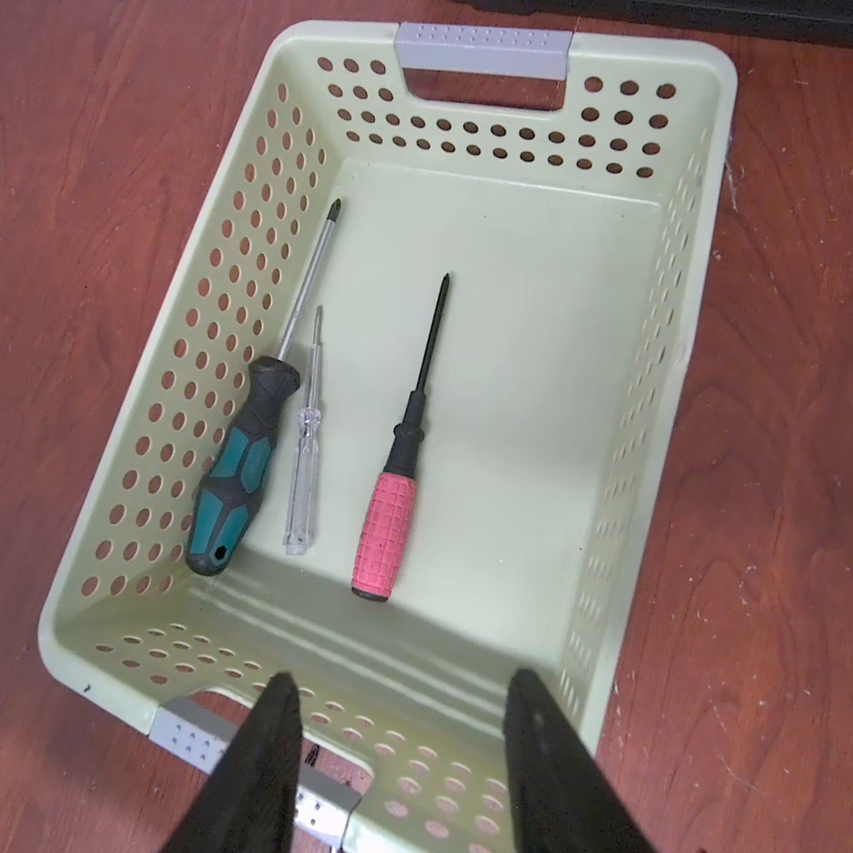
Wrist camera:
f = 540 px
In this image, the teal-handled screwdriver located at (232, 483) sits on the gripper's left.
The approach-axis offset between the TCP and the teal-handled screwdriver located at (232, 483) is 6.3 inches.
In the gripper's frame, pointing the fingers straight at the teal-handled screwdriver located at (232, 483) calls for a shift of 3.6 inches to the left and 2.7 inches down.
